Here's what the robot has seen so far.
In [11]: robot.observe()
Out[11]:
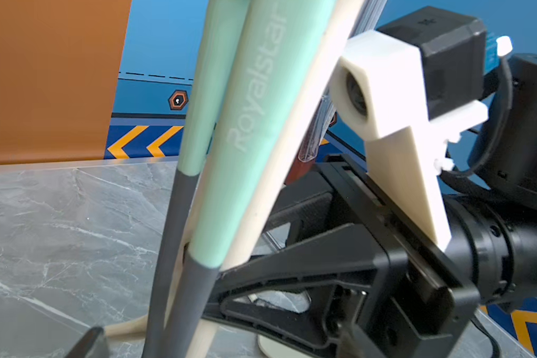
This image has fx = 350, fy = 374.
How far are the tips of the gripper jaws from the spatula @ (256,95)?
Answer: 6.3 cm
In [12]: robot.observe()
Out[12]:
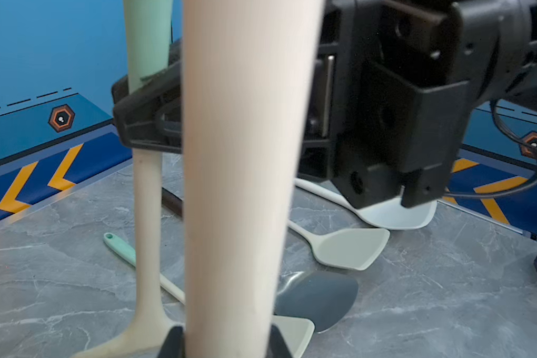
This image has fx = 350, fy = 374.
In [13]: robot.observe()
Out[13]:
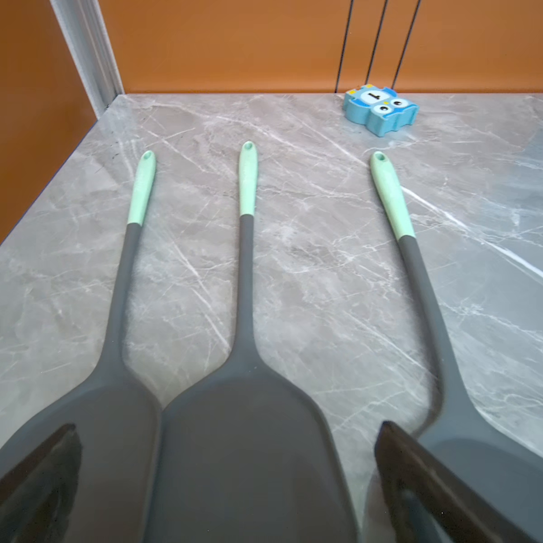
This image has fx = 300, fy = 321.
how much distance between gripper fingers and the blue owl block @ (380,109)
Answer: 34.7 cm
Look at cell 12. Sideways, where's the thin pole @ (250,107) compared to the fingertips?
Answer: right 0.3 cm
